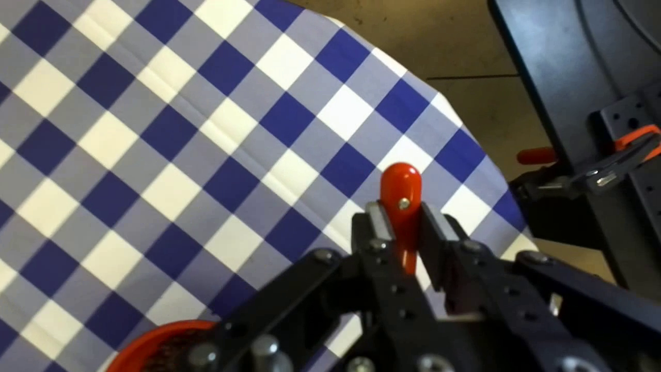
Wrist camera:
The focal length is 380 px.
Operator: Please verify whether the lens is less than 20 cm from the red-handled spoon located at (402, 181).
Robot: yes
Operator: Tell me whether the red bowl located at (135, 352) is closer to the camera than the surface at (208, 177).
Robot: yes
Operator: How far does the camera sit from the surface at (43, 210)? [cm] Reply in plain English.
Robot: From the viewpoint of this photo, the surface at (43, 210) is 37.8 cm away.
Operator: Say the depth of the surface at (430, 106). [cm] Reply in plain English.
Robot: The distance from the camera to the surface at (430, 106) is 40.7 cm.
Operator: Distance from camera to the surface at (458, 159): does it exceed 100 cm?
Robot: no
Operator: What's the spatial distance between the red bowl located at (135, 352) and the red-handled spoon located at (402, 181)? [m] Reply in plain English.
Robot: The red bowl located at (135, 352) and the red-handled spoon located at (402, 181) sit about 0.295 m from each other.
